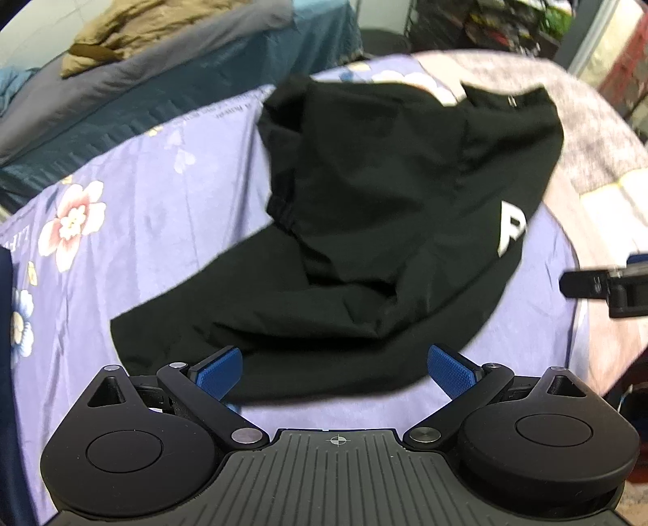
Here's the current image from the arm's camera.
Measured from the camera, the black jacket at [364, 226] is 12 in away.
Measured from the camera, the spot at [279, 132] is 12 in away.
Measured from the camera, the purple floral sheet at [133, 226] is 15 in away.
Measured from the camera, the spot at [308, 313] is 10 in away.
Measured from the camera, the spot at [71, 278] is 14 in away.
